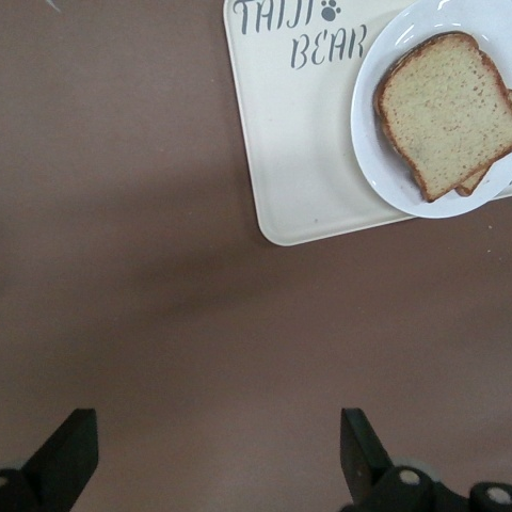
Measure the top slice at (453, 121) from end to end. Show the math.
True size ~ 13.9 cm
Endpoints: (410, 52), (482, 167)
Apparent size = sqrt((482 - 410)**2 + (167 - 52)**2) = 136 px
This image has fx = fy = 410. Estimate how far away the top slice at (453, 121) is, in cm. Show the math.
Depth = focal length * true size / apparent size = 410 * 13.9 / 136 = 41.9 cm
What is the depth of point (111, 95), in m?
0.39
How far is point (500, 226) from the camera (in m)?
0.51
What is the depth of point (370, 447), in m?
0.12
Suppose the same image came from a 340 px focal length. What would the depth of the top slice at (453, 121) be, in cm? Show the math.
Depth = focal length * true size / apparent size = 340 * 13.9 / 136 = 34.8 cm
